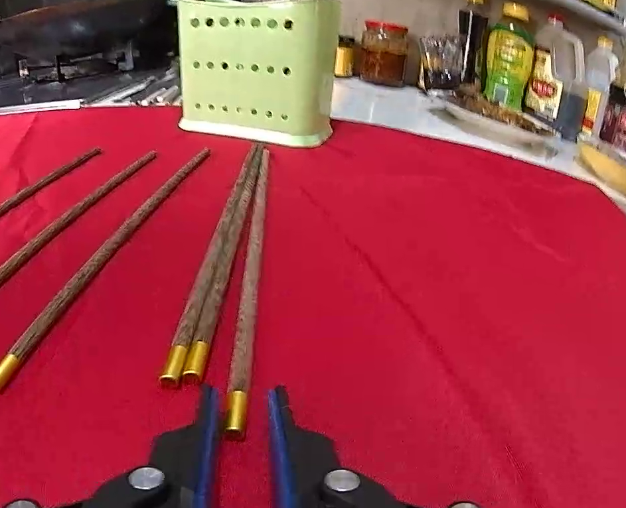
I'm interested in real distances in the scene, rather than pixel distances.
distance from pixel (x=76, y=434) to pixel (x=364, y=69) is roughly 79 centimetres
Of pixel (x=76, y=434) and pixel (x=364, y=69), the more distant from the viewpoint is pixel (x=364, y=69).
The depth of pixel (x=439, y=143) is 43 centimetres.
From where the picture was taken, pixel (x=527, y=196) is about 34 centimetres away.
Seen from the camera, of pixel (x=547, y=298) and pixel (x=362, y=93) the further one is pixel (x=362, y=93).
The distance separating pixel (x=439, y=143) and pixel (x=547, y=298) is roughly 26 centimetres.
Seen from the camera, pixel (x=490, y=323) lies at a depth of 18 centimetres.
